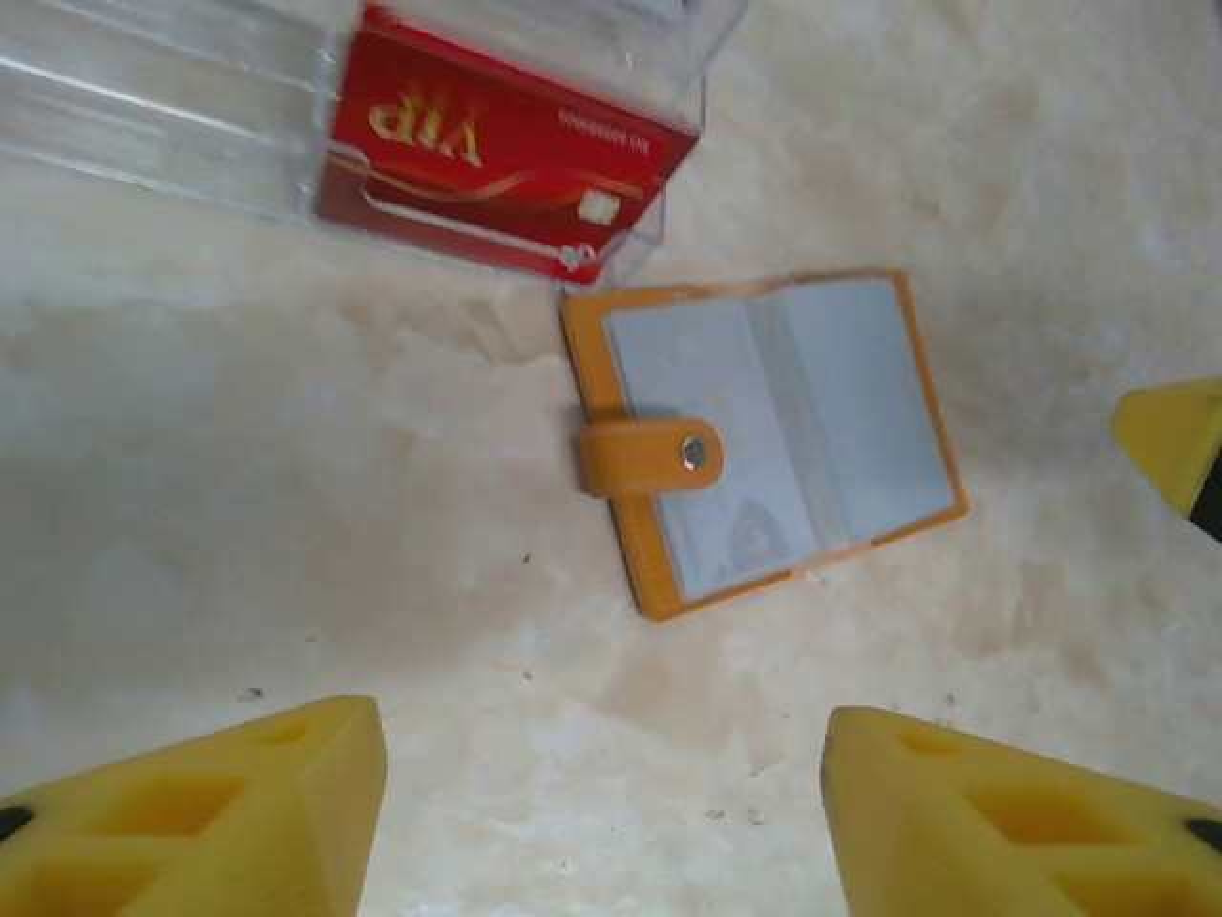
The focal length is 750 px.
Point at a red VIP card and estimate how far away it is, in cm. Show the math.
Location: (455, 142)
Edge pixels: (338, 105), (637, 223)
Span in pixels = √((637 - 338)² + (223 - 105)²) = 321 px
Real span ≈ 8.7 cm
Depth = focal length · real span / span in pixels = 750 · 8.7 / 321 = 20.3 cm
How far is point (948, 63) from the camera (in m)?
0.376
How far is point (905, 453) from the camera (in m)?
0.284
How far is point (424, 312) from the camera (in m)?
0.216
